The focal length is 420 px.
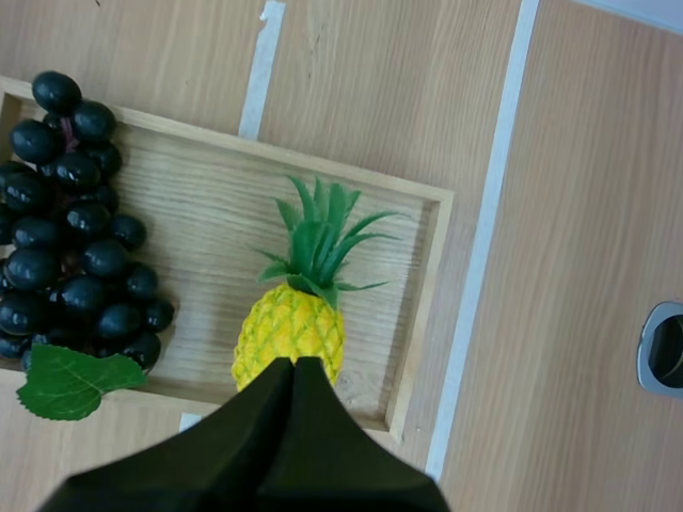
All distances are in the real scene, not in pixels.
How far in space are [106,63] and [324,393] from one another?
25.4 centimetres

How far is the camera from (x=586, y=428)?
29.9cm

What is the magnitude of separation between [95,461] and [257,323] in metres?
0.152

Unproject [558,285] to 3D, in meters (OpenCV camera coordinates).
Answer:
(0.152, 0.018, 0.291)

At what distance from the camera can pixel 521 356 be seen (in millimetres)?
290

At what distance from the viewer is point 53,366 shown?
0.630 feet

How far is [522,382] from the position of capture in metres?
0.291

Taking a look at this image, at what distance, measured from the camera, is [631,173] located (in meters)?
0.293

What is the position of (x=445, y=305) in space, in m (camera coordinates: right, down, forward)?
(0.069, 0.031, 0.280)

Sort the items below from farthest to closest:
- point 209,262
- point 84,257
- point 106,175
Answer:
point 209,262 → point 106,175 → point 84,257

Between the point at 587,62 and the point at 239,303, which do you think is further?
the point at 587,62

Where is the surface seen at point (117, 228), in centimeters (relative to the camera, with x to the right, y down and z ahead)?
(-12.1, -1.7, 22.0)

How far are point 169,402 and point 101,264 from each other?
0.090 meters

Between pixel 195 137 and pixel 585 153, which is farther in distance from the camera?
pixel 585 153

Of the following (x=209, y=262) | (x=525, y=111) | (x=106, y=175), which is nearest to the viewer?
(x=106, y=175)

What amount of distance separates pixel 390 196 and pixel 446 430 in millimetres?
165

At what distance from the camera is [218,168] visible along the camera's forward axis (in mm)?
248

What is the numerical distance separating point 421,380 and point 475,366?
4.0cm

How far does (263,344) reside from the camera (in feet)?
0.669

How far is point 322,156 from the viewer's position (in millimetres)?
265

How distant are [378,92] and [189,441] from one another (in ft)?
0.819

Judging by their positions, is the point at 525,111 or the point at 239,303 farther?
the point at 525,111

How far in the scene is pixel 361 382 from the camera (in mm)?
267
